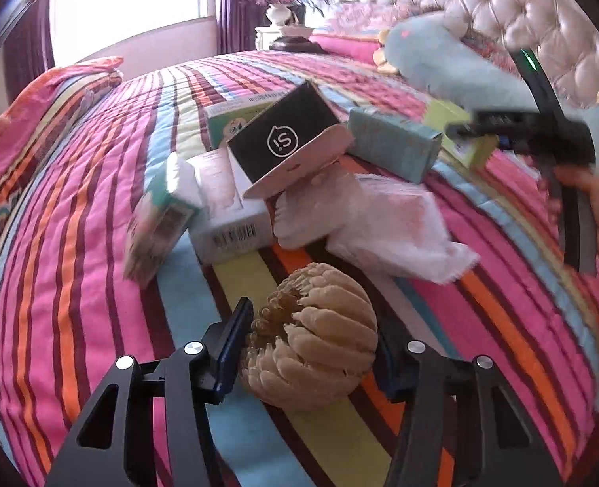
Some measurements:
(1) Estimate how far from the lens the tilted small box near (158,224) is. In centimetres, please.
Solution: 10.9
(2) Is the teal carton near (392,145) nearer to the camera than the white barcoded box near (230,212), or the other way round?
Solution: white barcoded box
(3) So how far away from us is the black-and-pink box near (285,141) in this picture? In centimetres, please.
Solution: 11.7
(4) Which has the larger depth value, the surface at (230,314) or the surface at (160,157)?
Solution: surface at (160,157)
(5) camera to the surface at (204,265) distance pls
In centimetres, please.
Solution: 14.4
(6) Tell me how far into the scene the surface at (371,168) sits, measured from the camera. In centimetres, please.
Solution: 21.5
(7) Seen from the camera, which is farther off, the surface at (317,48) or the surface at (416,245)?
Solution: surface at (317,48)
